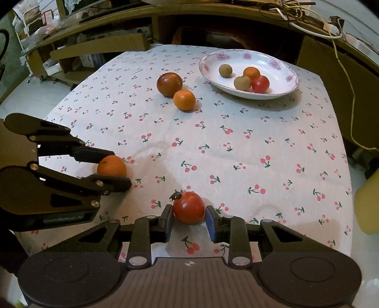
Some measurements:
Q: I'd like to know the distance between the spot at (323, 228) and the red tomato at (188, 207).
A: 0.150 m
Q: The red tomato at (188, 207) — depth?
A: 0.136 m
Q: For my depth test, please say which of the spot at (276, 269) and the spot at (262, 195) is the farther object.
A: the spot at (262, 195)
